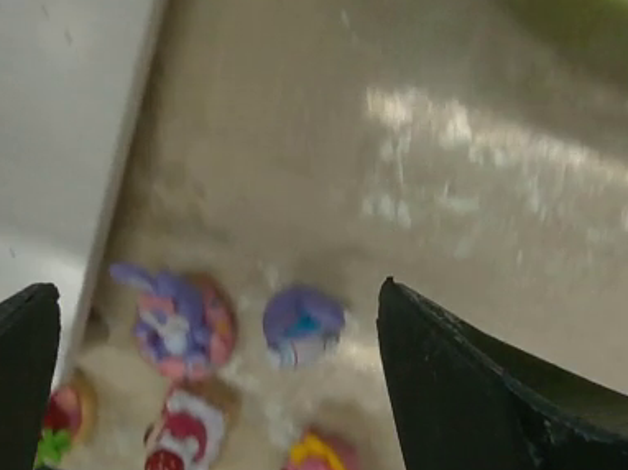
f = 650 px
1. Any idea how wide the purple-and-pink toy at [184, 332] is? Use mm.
55 millimetres
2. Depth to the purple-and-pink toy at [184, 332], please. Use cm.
36.6 centimetres
